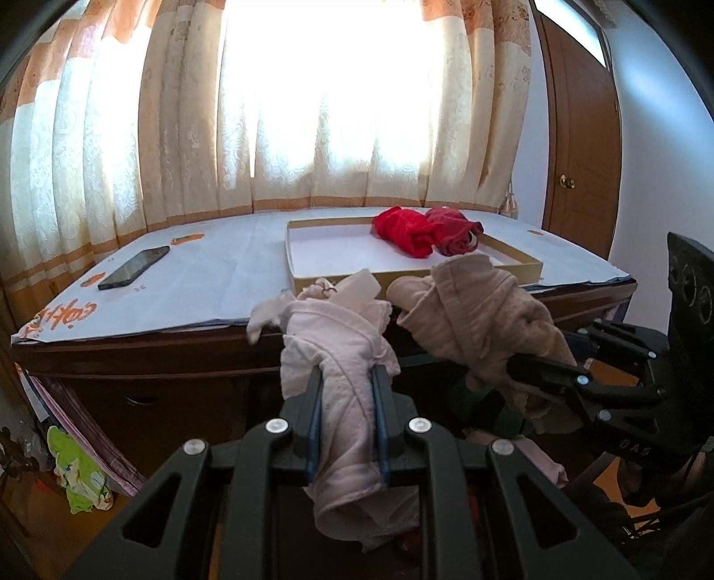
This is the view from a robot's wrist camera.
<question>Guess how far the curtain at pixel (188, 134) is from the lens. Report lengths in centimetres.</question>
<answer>50.1</answer>
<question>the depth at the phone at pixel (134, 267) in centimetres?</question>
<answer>33.3</answer>
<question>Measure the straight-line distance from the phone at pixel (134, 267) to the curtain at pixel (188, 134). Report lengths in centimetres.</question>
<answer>41.3</answer>
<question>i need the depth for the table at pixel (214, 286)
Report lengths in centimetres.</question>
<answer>27.5</answer>
